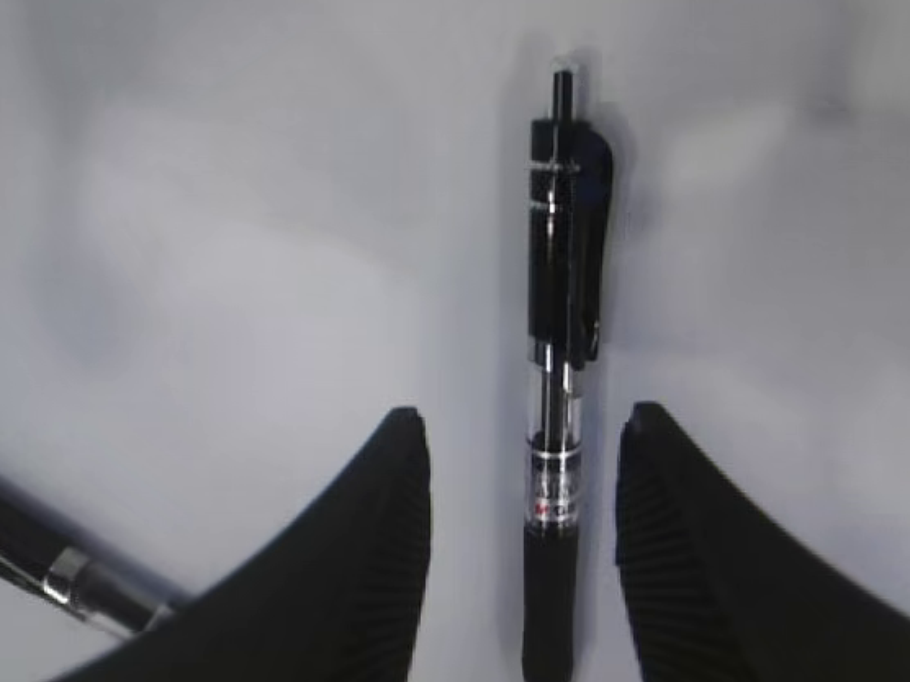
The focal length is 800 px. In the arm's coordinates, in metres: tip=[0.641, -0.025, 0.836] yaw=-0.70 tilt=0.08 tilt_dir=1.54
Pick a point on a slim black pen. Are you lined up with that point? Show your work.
Slim black pen: at (41, 561)
Spot straight below the gripper: (525, 322)
Offset right in the image ≈ -0.103 m
Offset up in the image ≈ -0.054 m
Image right, in the arm's axes = (cos(yaw), sin(yaw)) = (cos(-0.70), sin(-0.70)) = (0.765, -0.644)
Image up, in the arm's axes = (-sin(yaw), cos(yaw)) = (0.644, 0.765)
Move = offset right × image right + offset up × image up = -0.103 × (0.765, -0.644) + (-0.054) × (0.644, 0.765) = (-0.114, 0.025) m
Goal = tip + move = (0.641, -0.025) + (-0.114, 0.025) = (0.527, 0.000) m
Distance to move = √((-0.114)² + 0.025²) = 0.117 m
Lined up (within 0.02 m)? 0.117 ≥ 0.02, so no
